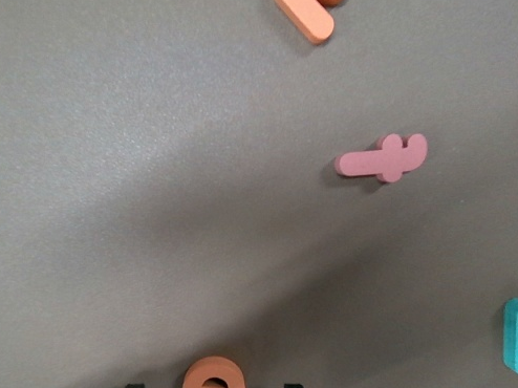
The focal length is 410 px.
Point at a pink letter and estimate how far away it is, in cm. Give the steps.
Position in the image: (383, 157)
Edge pixels: (348, 177), (427, 143)
Size in pixels = √((427 - 348)² + (177 - 143)²) = 86 px
Physical size ≈ 3.2 cm
Distance = focal length × physical size / size in pixels = 410 × 3.2 / 86 = 15.3 cm
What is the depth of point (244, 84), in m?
0.15
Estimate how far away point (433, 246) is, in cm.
16.2
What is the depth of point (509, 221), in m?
0.16
